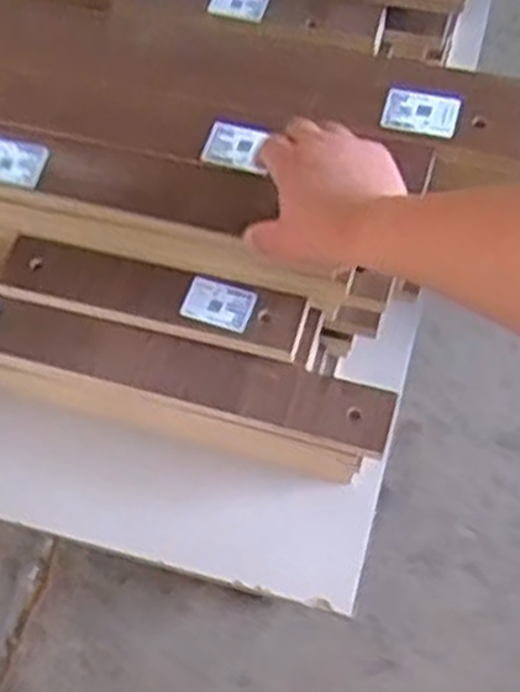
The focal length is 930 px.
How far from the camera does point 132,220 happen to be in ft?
2.54

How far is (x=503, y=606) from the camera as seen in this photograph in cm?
144.8

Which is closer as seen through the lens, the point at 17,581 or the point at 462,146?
the point at 462,146

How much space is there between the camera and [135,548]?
856mm

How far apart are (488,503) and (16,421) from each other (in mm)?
863

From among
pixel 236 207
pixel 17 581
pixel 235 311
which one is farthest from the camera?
pixel 17 581

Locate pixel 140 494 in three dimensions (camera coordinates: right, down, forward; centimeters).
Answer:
(-11.4, 14.0, 87.4)

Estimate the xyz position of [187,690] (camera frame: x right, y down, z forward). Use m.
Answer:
(-0.110, 0.515, 1.379)

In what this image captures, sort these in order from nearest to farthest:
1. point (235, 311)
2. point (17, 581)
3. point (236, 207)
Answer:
1. point (236, 207)
2. point (235, 311)
3. point (17, 581)

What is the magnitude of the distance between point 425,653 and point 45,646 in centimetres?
57.2

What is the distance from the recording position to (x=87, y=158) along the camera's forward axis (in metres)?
0.78

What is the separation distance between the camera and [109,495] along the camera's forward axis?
0.87 meters

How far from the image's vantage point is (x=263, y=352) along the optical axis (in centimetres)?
81.8

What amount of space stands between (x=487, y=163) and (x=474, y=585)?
0.88 meters

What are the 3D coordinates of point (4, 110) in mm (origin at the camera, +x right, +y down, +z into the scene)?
(-224, -206, 809)

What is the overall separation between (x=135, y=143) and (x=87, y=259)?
0.11 m

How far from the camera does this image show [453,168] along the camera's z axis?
776mm

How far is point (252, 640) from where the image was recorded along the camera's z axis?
4.588 feet

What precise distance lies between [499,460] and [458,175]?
2.727ft

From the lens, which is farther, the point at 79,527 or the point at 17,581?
the point at 17,581

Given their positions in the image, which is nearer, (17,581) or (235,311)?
(235,311)

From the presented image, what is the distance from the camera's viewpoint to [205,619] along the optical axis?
1409 mm

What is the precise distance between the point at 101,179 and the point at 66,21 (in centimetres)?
19.5
